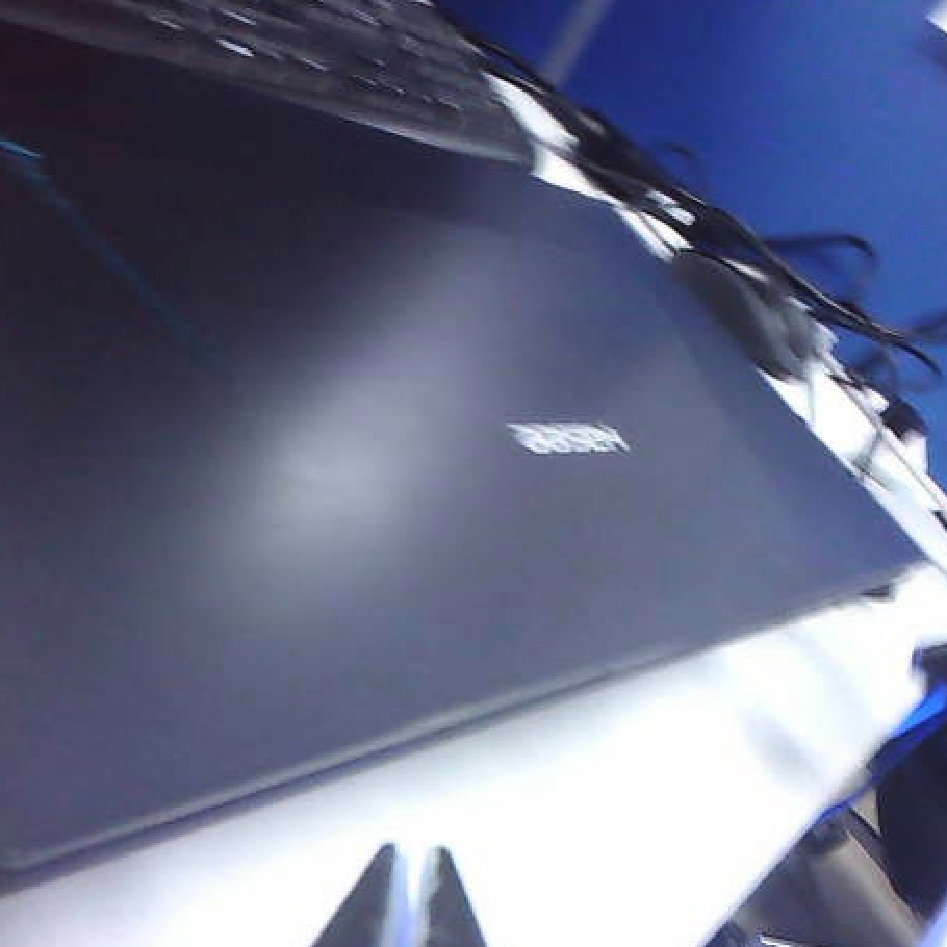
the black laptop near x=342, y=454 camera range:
0.232 m
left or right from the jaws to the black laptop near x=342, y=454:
Left
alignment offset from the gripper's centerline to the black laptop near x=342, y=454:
Left 0.033 m, down 0.028 m
